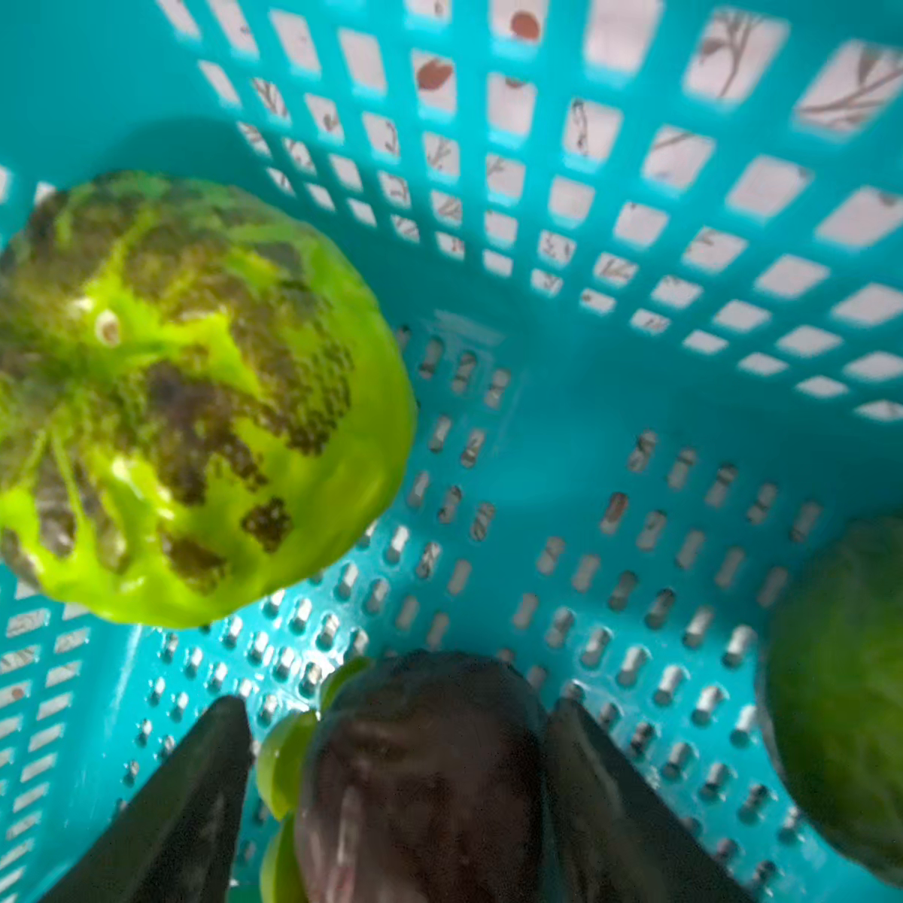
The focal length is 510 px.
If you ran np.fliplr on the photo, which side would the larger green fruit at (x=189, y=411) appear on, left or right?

Right

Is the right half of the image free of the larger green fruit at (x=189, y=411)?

Yes

